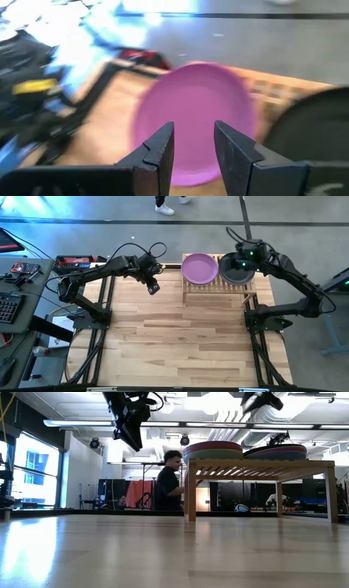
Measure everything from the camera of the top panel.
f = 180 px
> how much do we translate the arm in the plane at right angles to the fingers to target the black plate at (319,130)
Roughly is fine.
16 centimeters to the right and 6 centimeters down, then it's aligned.
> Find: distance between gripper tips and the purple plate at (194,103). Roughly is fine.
I'd put it at 18 centimeters.
